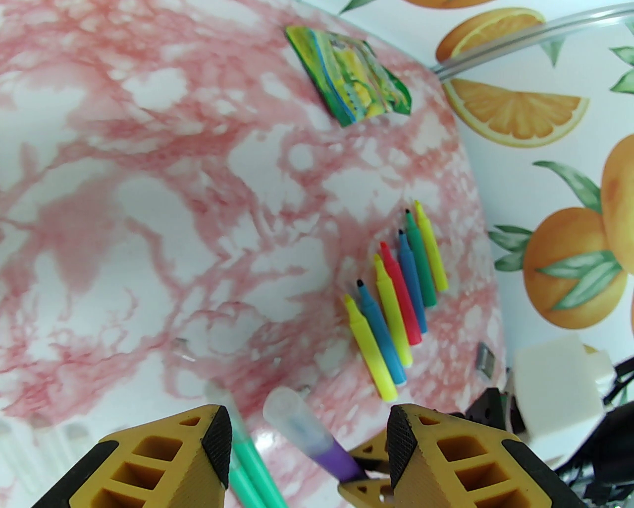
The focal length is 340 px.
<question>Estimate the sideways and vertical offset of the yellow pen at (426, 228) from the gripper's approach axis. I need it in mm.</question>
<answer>It's 160 millimetres to the right and 64 millimetres down in the gripper's frame.</answer>
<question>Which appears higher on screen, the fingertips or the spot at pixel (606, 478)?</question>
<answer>In the picture, the fingertips appear higher than the spot at pixel (606, 478).</answer>
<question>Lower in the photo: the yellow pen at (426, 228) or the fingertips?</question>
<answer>In the photo, the fingertips appear lower than the yellow pen at (426, 228).</answer>
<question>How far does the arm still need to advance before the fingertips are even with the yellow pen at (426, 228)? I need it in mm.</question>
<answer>Close to 292 millimetres.</answer>
